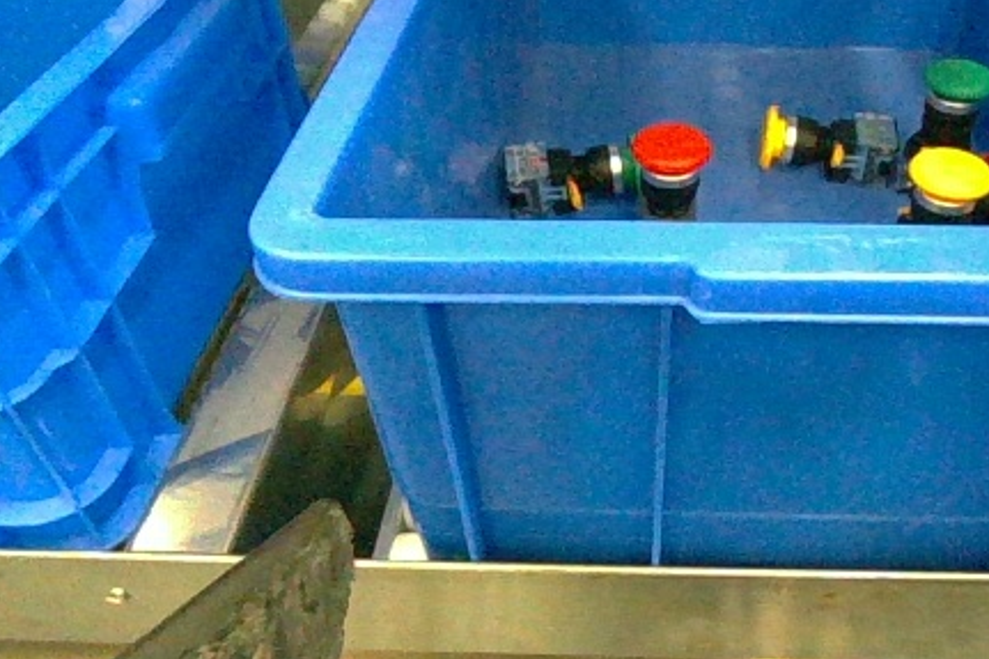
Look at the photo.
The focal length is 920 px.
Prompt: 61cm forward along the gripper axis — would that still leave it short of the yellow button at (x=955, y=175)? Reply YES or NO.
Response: NO

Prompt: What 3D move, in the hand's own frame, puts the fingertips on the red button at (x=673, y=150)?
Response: right: 1.2cm; down: 9.2cm; forward: 37.6cm

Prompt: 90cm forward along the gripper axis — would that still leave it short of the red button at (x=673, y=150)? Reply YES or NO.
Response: NO

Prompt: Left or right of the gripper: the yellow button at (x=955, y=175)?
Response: right

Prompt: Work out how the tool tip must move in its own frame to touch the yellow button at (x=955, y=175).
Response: right: 15.5cm; down: 9.9cm; forward: 35.9cm

